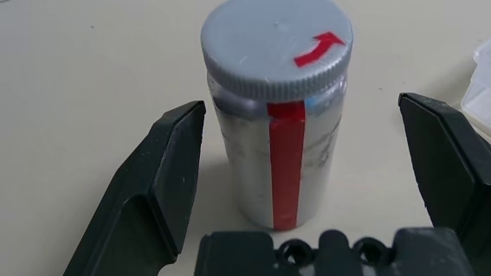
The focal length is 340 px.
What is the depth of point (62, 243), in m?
0.165
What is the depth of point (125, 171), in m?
0.083
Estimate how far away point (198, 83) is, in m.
0.238
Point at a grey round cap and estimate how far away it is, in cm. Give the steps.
Pixel: (278, 43)
Endpoints: (202, 45), (352, 45)
Size in the image = 352 - 202 = 150 px
Real size ≈ 4.4 cm
Distance from the camera = focal length * real size / size in the image = 340 * 4.4 / 150 = 10.0 cm
